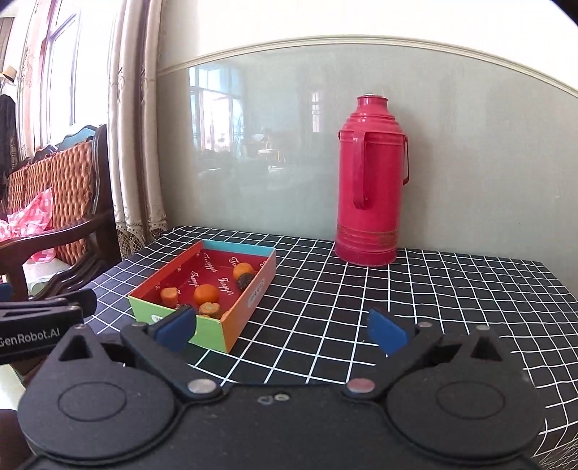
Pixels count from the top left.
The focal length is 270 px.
**How far does the surface at <393, 257> lie from the point of view of this shot (m)? Just the number.**
0.586

**how far apart the red flask at <370, 184> and the surface at <393, 257>
Answer in m. Just the number.**
0.188

**Camera distance of the red flask at <370, 184> (m)? Just the number.**
0.505

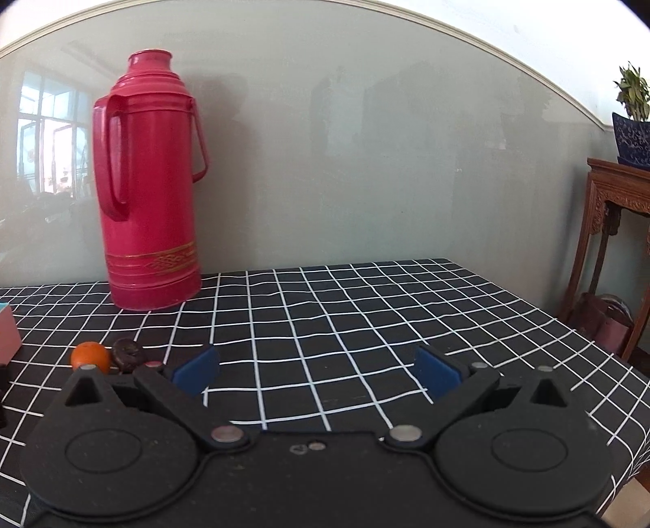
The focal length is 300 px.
**How far does the dark fruit at <128, 355> lie from the point of view of this shot (m)? Just the number.**
0.236

**how far apart the orange at <90, 355> and the dark fruit at <128, 355>
Answer in m. Just the number.**
0.040

**Camera distance of the orange at <90, 355> (m)? Just the number.**
0.210

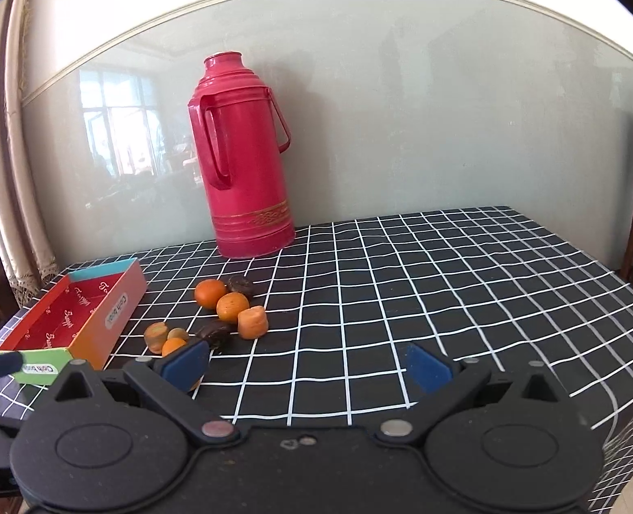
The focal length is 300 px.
**How far does the tablecloth at <438, 287> lie from the point of view of this shot (m)? Just the number.**
0.358

**how far apart the tablecloth at <438, 287> and the surface at <70, 265>
Answer in m. Just the number.**
0.880

**Camera distance of the surface at <524, 186> (m)? Just the number.**
0.605

